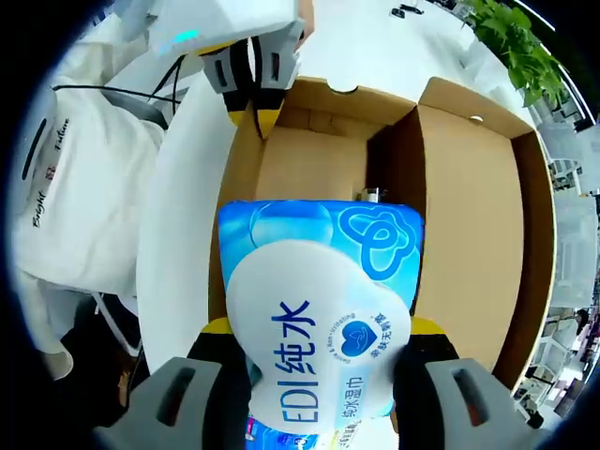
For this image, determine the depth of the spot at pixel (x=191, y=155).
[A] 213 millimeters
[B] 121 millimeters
[A]
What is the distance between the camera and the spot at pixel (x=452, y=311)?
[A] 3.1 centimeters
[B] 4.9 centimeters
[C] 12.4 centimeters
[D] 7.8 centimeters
[C]
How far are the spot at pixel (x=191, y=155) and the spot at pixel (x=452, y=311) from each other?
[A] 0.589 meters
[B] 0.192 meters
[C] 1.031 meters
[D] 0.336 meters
[D]
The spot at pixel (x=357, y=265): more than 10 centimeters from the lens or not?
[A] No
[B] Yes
[A]
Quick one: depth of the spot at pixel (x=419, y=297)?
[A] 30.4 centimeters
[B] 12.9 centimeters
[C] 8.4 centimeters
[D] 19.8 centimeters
[B]
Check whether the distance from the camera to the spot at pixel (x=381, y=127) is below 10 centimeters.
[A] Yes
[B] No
[B]
